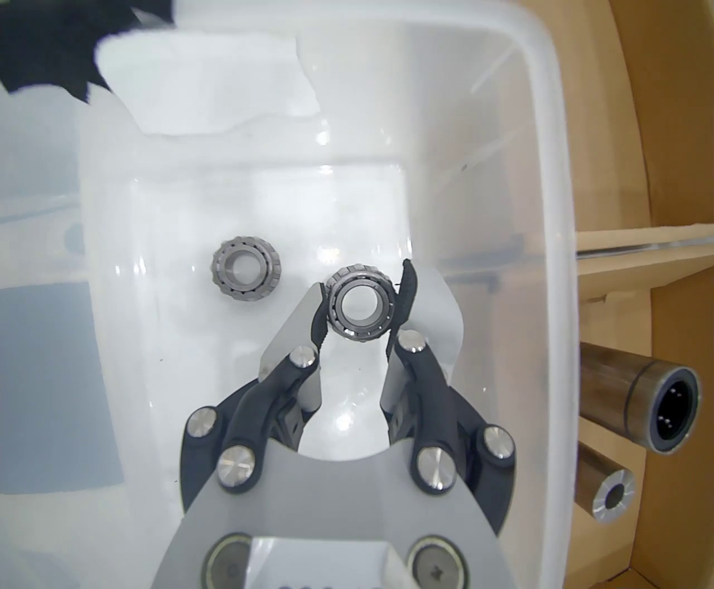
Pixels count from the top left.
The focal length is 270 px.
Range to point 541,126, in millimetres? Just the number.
81

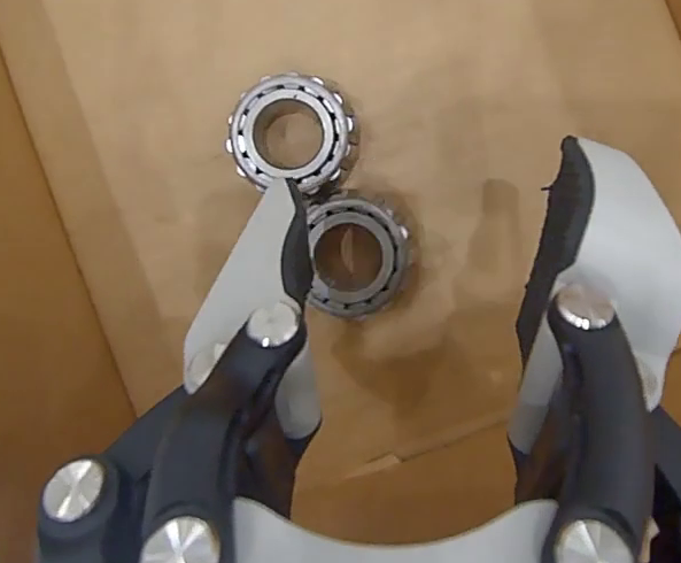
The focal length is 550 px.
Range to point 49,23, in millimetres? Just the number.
168

